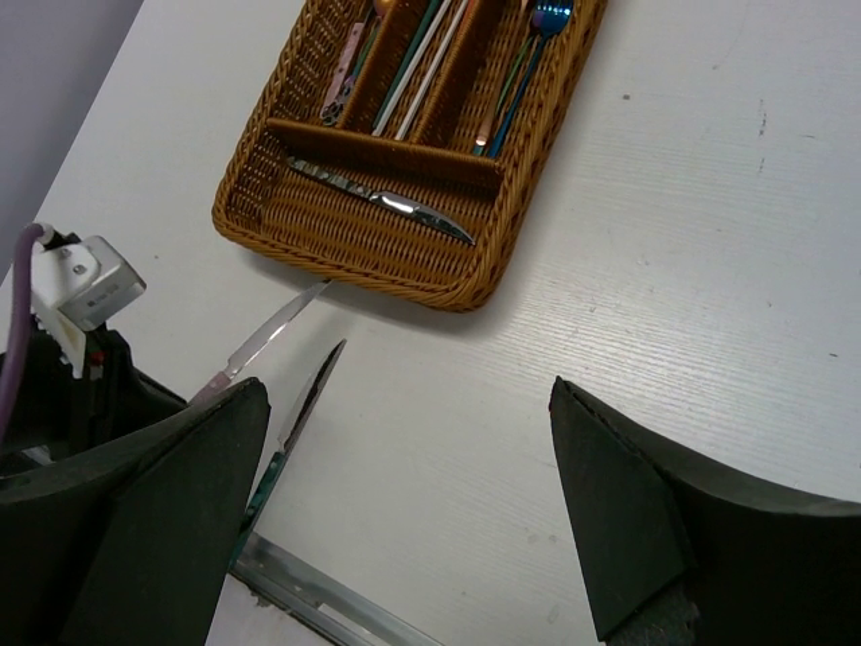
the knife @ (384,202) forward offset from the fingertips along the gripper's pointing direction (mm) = 330
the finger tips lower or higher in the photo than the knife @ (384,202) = lower
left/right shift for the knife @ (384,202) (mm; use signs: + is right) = -41
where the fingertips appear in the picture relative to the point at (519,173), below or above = below
